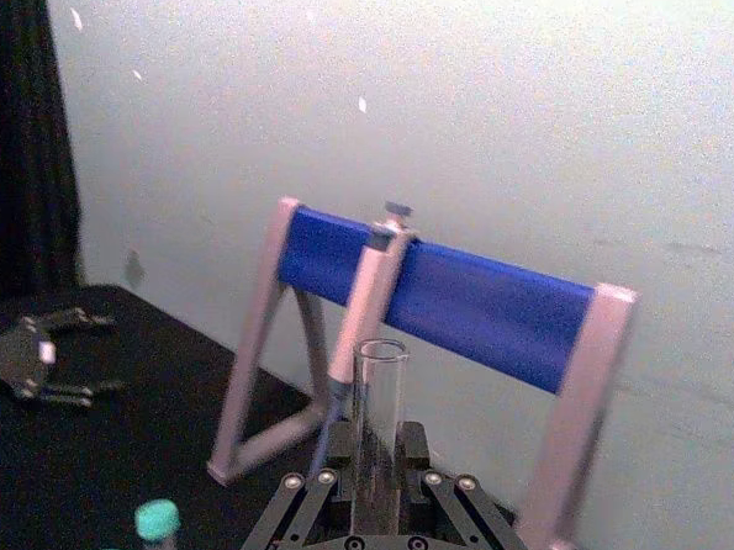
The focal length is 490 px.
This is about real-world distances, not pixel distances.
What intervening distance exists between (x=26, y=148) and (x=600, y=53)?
94.8 cm

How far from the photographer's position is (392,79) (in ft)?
1.54

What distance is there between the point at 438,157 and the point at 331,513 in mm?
377

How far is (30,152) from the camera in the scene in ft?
2.87

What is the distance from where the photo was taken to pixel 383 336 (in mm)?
537

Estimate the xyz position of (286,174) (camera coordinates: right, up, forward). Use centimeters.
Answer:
(-9.6, 12.0, 58.1)

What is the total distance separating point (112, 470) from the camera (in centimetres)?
46.0

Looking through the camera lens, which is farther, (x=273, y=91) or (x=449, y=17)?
(x=273, y=91)

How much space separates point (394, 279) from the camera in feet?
1.18

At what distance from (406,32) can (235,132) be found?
27.3 centimetres

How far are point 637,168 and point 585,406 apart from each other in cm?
18.7

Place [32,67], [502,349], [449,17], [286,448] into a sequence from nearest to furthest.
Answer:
[502,349]
[449,17]
[286,448]
[32,67]

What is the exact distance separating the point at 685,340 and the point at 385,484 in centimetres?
31.8

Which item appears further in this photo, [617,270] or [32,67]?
[32,67]

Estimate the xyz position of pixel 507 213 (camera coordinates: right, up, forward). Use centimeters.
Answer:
(12.2, 5.3, 42.6)

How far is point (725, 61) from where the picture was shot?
318 millimetres

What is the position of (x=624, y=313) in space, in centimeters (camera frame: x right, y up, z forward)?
(14.5, -2.2, 27.6)

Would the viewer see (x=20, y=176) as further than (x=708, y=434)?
Yes

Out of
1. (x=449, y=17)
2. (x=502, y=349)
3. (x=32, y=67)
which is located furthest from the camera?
(x=32, y=67)

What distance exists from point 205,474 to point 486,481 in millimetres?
282

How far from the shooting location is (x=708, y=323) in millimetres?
351

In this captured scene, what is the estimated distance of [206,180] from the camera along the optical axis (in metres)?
0.68

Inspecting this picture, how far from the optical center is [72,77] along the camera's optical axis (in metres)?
0.86
